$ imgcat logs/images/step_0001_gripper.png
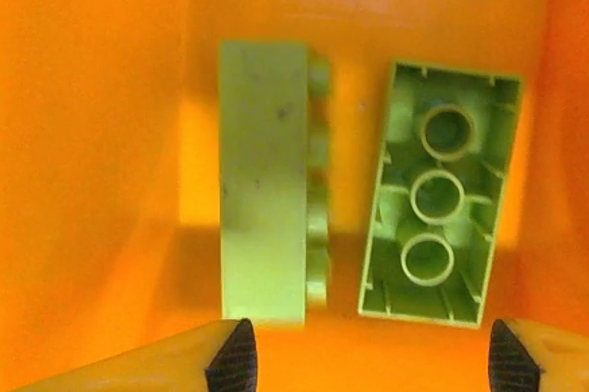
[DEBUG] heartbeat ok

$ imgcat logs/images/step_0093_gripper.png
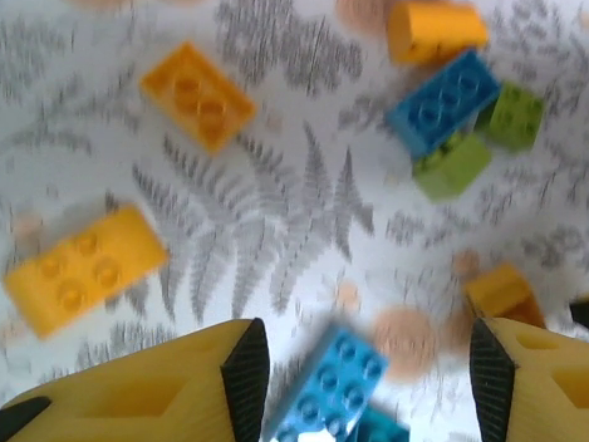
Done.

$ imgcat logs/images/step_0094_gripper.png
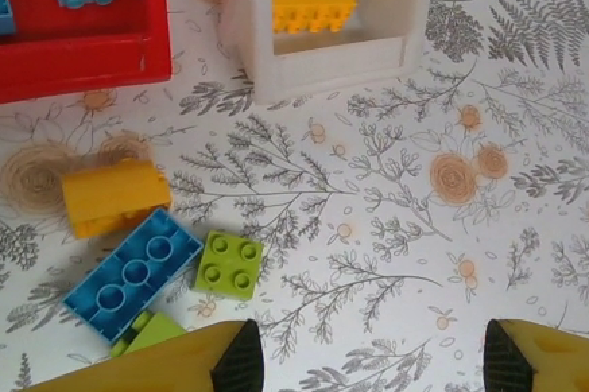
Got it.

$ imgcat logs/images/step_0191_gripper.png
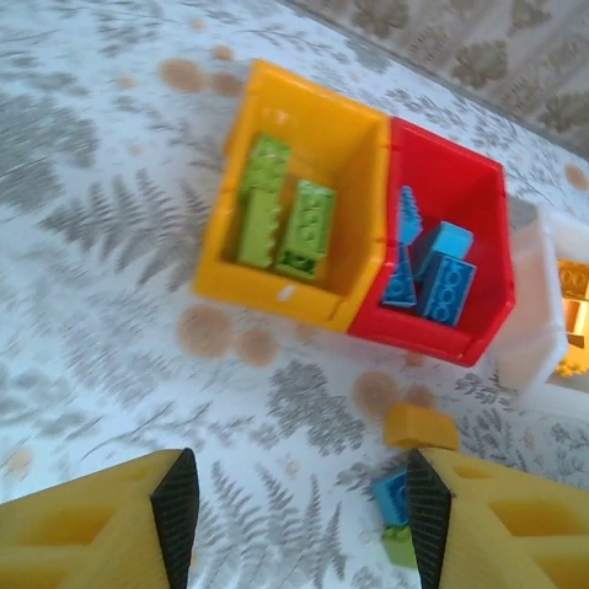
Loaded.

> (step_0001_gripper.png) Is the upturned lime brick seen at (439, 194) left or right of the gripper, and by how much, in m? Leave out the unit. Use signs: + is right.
0.017
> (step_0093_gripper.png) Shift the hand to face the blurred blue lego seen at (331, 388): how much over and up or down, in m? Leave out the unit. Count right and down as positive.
-0.016, 0.125
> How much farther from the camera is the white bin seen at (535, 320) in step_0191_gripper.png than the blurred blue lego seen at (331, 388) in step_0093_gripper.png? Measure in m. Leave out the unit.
0.175
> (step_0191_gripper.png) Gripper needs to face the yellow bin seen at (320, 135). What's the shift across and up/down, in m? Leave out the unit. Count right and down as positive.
0.020, -0.016
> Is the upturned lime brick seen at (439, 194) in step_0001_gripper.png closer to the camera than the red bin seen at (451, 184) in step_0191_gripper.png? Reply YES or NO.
YES
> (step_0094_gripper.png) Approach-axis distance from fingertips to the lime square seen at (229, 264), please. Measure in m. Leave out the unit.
0.159
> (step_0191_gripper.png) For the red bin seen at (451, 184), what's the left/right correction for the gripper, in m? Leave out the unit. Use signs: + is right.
0.145
